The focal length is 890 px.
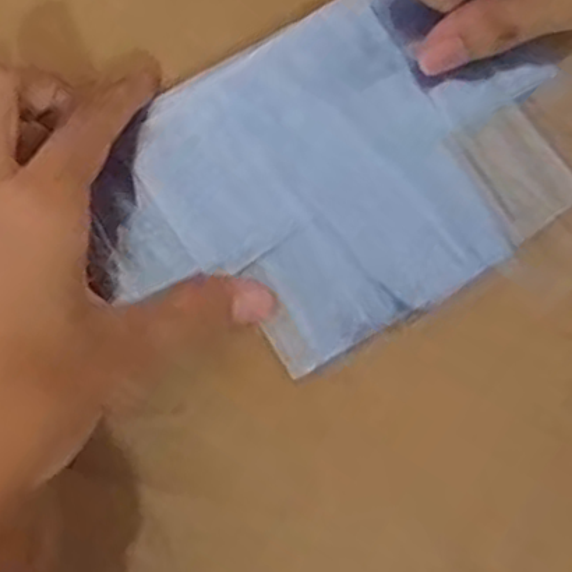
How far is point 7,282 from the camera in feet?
0.768

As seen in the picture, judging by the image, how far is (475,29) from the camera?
28.9cm

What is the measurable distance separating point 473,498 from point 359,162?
118 millimetres

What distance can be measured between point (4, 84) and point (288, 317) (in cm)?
11.7

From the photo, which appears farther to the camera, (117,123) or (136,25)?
(136,25)

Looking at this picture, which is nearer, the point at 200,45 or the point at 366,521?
the point at 366,521

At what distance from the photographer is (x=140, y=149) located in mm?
305

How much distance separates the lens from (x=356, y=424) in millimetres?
293

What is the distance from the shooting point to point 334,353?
296 millimetres

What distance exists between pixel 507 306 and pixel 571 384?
34mm

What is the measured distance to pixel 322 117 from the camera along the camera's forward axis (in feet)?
0.993

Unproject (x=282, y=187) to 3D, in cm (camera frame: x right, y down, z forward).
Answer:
(-0.1, -3.4, 30.2)

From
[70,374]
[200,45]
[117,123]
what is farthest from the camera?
[200,45]

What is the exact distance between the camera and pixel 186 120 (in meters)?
0.305

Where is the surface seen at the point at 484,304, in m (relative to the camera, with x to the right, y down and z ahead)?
(0.067, 0.006, 0.297)

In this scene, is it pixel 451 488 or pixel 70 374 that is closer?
pixel 70 374

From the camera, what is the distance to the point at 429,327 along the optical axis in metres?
0.297

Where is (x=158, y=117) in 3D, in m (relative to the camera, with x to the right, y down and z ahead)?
(-0.044, -0.058, 0.305)

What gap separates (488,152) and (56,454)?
6.75 inches

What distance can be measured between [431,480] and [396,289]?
0.063 meters

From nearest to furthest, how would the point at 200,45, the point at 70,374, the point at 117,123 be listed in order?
the point at 70,374, the point at 117,123, the point at 200,45

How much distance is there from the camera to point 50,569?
282 mm

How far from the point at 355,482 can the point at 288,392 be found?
3.6 cm
